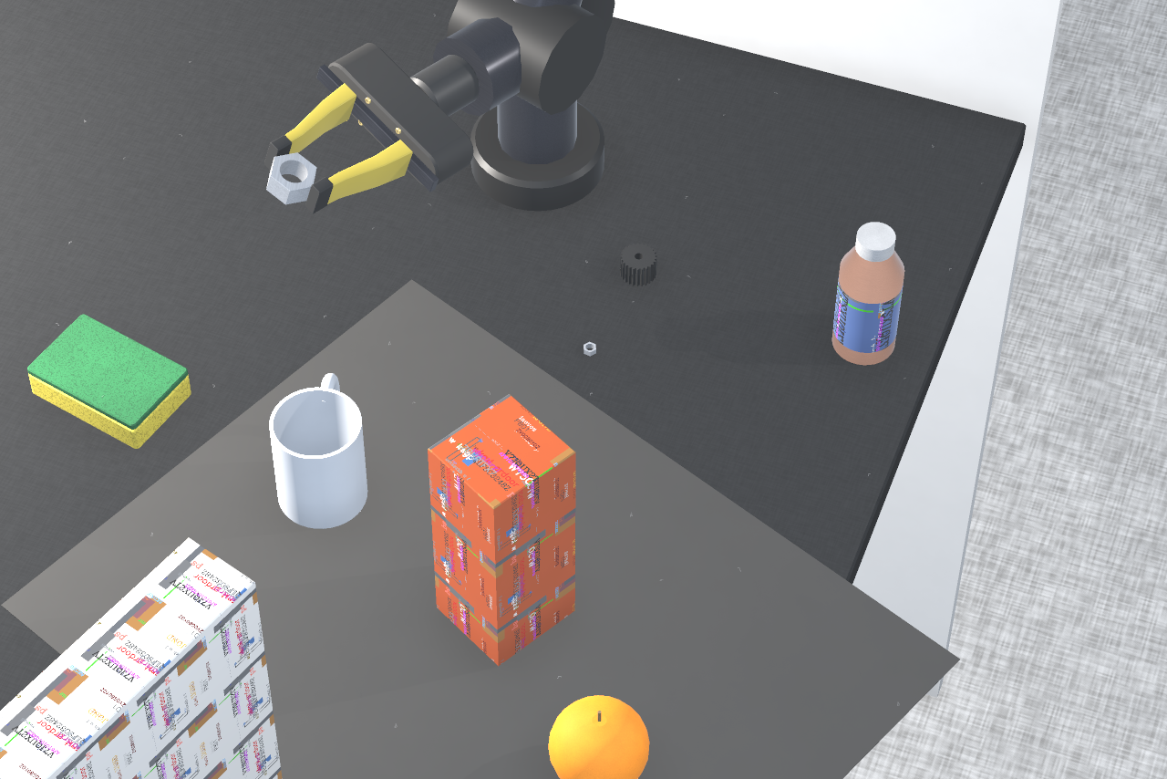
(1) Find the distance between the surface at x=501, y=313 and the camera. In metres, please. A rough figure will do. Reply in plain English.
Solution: That's 2.3m.
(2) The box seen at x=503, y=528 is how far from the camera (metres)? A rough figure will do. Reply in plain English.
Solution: 2.0m, roughly.
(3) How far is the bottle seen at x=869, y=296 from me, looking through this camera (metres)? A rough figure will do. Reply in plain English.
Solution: Approximately 2.2m.
